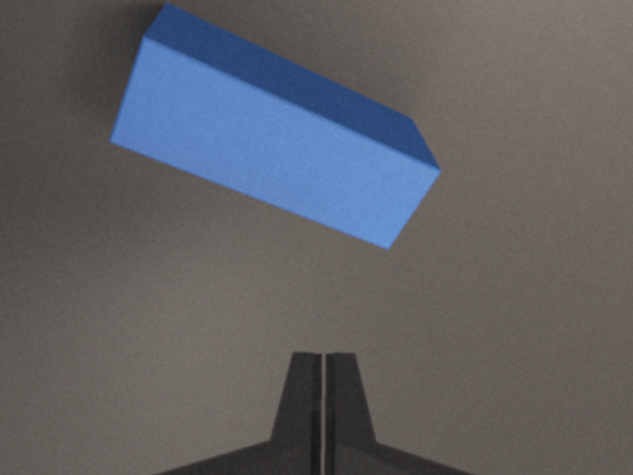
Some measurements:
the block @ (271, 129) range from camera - 128 millimeters.
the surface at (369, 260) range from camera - 194 millimeters.
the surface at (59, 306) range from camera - 195 millimeters.
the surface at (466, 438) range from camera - 254 millimeters.
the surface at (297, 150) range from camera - 131 millimeters.
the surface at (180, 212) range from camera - 178 millimeters.
